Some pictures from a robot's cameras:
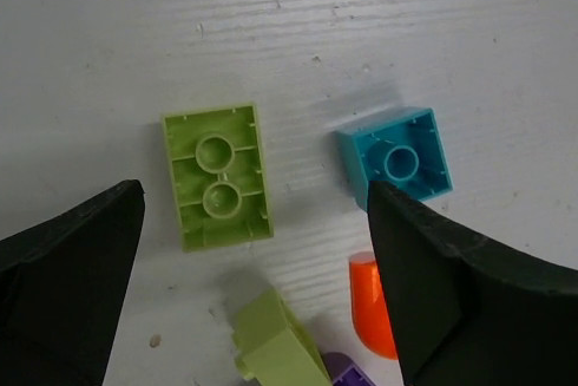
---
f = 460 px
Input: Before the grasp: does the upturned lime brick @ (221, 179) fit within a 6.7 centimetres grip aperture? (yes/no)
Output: Yes
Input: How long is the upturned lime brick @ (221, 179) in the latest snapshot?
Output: Around 4.6 centimetres
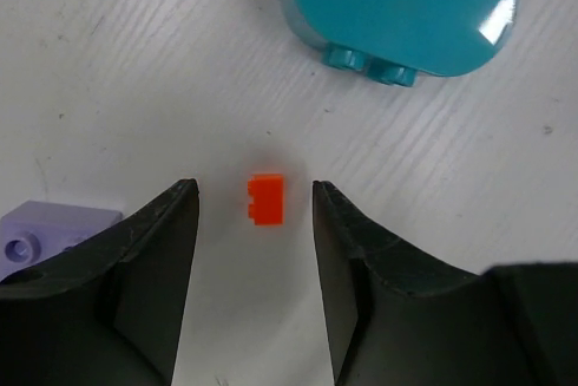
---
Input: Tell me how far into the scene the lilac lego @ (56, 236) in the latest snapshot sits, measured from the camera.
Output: Around 13.7 centimetres
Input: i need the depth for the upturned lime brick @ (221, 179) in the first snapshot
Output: Around 15.5 centimetres
